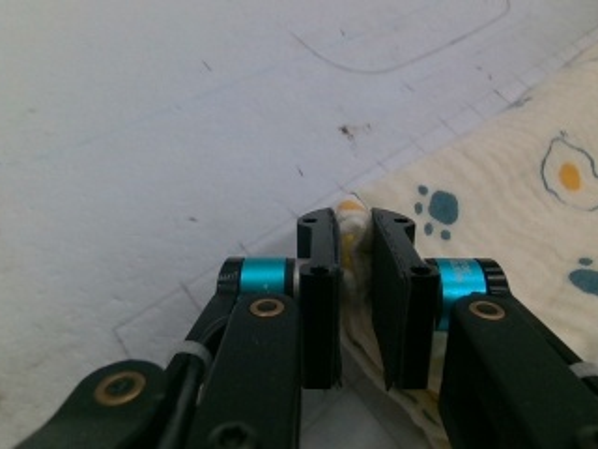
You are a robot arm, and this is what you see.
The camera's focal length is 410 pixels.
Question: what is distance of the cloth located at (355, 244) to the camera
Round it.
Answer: 4 inches

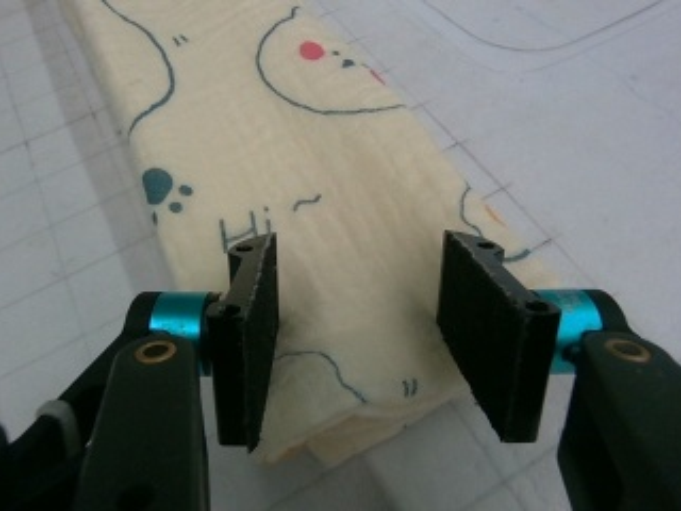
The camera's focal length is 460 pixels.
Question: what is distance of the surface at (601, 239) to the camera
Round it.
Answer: 5 inches

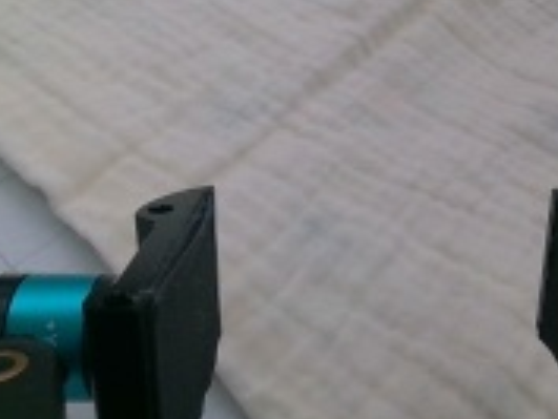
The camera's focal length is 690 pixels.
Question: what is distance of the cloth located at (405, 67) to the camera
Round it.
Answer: 8 inches

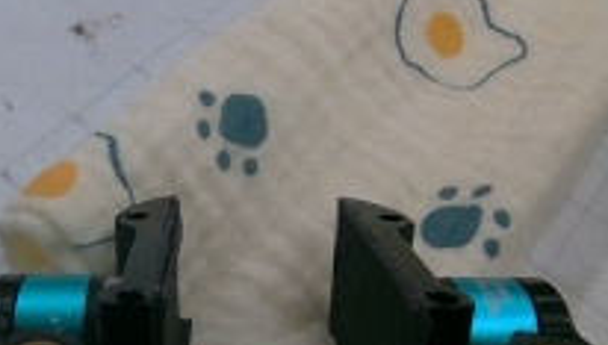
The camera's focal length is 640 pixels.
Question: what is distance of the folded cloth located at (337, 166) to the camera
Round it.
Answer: 5 inches

